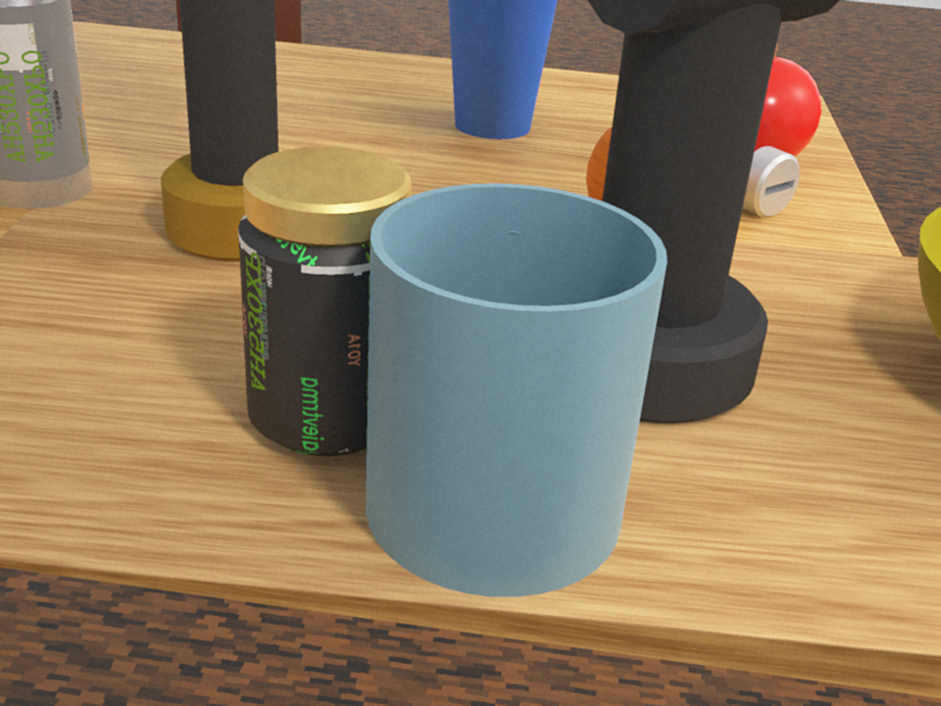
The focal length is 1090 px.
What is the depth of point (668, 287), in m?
0.421
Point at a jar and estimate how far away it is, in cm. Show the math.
Position in the image: (311, 292)
Edge pixels: (281, 445), (333, 147)
Size in the image = sqrt((333 - 281)^2 + (445 - 147)^2) = 303 px
Real size: about 10.9 cm
Depth = focal length * real size / size in the image = 1090 * 10.9 / 303 = 39.2 cm
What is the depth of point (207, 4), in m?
0.482
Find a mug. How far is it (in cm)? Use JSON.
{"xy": [504, 384], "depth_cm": 30.3}
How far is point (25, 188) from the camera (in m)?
0.565
